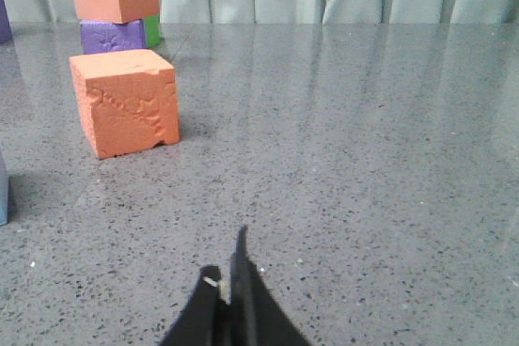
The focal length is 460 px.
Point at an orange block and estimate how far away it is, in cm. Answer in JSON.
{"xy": [126, 96], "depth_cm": 32.0}
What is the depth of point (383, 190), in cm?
29.0
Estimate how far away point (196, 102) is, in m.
0.428
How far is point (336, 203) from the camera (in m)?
0.279
